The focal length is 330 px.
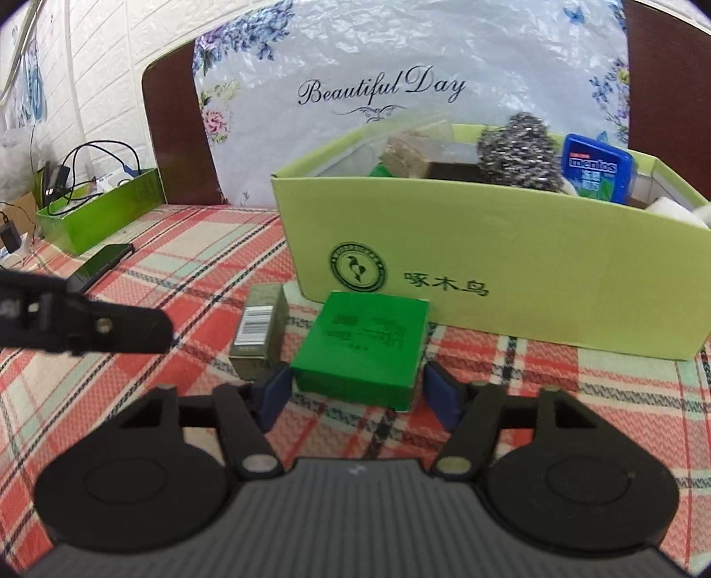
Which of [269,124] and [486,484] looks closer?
[486,484]

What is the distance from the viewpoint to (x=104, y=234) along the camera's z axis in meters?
0.416

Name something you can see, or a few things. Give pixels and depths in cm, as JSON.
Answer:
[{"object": "scouring ball", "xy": [517, 150], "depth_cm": 13.9}, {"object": "open carton", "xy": [510, 276], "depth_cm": 15.2}, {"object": "flat box", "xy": [365, 347], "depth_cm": 14.4}, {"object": "narrow pack", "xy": [257, 327], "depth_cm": 17.5}, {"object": "mint tin", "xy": [596, 166], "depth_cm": 16.9}]

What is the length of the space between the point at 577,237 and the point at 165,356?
0.250 meters

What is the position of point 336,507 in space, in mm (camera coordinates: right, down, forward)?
(-3, 36, 46)

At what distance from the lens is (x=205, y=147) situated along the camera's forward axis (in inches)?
15.54

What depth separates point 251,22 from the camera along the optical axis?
266 millimetres

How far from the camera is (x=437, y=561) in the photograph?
0.034 m

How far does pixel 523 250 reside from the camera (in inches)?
5.50

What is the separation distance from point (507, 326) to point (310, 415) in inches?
4.57

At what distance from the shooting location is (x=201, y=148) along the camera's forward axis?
0.399m

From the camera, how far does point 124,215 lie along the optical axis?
0.445 metres

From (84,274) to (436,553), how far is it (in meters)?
0.436

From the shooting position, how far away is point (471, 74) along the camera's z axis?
0.230m

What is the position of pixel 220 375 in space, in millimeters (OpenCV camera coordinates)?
(-81, 50, 178)

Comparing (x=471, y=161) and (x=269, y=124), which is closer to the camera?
(x=471, y=161)

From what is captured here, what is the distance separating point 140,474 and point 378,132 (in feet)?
1.003

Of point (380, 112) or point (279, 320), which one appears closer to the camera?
point (279, 320)
